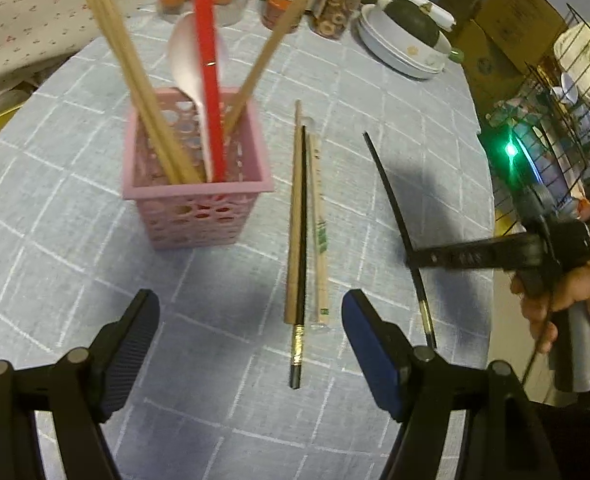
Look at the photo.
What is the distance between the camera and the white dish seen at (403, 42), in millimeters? 355 mm
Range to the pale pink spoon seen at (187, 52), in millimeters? 133 mm
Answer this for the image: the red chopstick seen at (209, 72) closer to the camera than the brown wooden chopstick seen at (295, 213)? Yep
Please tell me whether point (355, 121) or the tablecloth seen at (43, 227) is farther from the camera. Point (355, 121)
